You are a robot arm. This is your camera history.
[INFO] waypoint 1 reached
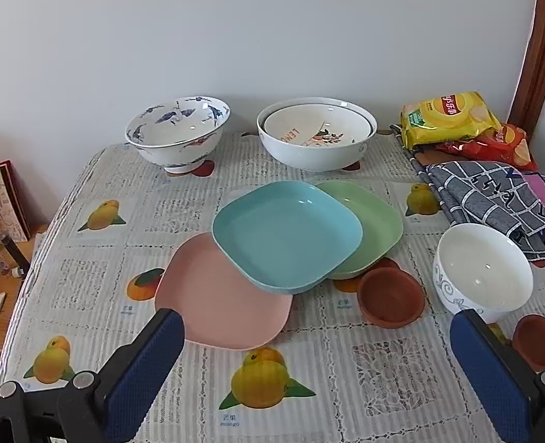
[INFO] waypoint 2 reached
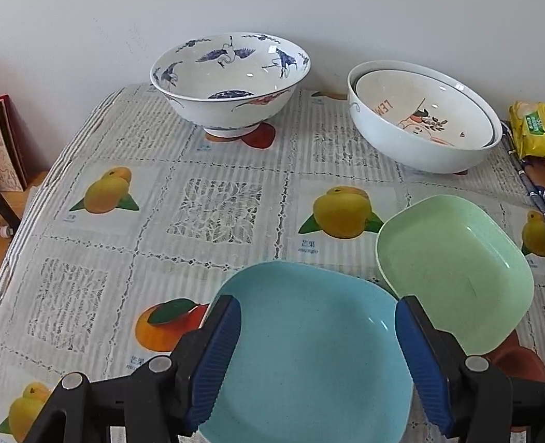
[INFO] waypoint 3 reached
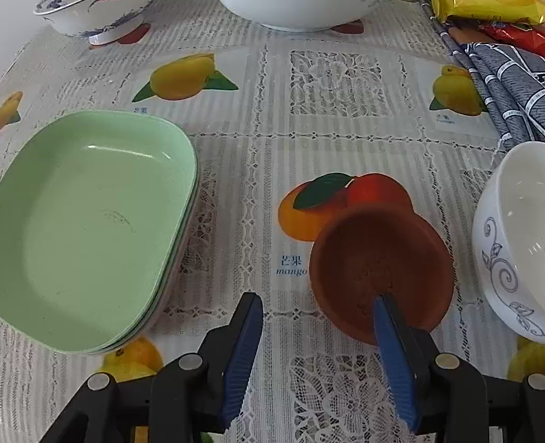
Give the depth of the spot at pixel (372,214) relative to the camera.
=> 0.155 m.
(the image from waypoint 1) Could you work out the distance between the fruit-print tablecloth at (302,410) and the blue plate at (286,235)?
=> 0.189 m.
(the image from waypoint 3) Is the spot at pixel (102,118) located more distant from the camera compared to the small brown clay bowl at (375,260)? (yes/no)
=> Yes.
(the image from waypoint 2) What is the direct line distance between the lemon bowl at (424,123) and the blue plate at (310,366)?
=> 0.339 m.
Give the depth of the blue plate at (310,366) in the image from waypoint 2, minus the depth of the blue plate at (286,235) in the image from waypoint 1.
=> -0.152 m.
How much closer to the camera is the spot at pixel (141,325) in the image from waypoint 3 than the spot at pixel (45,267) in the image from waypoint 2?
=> 0.126 m.
